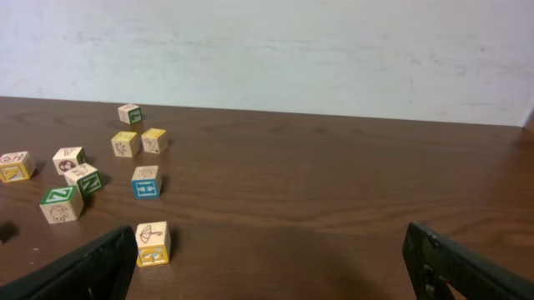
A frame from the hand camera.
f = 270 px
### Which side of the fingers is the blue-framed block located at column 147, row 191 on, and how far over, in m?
Left: 0.153 meters

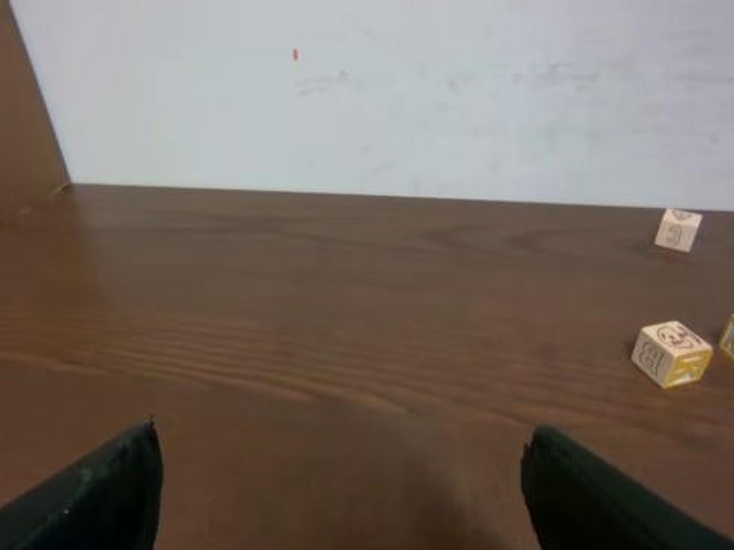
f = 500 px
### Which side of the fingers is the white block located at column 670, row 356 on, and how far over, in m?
Right: 0.208 meters

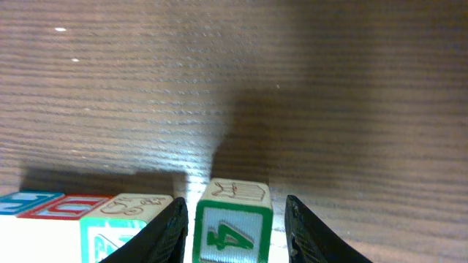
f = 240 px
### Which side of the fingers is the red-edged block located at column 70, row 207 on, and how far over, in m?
Left: 0.076 meters

